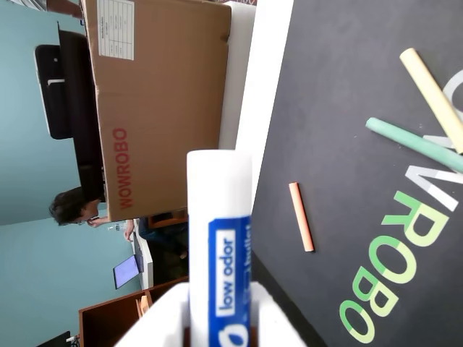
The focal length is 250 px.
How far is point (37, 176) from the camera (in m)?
2.615
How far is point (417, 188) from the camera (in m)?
0.192
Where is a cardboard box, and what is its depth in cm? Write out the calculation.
Location: (160, 95)
Edge pixels: (97, 110), (221, 110)
Span in pixels = 221 - 97 = 124 px
Real span: about 22.0 cm
Distance = focal length * real span / span in pixels = 250 * 22.0 / 124 = 44.4 cm
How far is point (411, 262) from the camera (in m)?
0.201
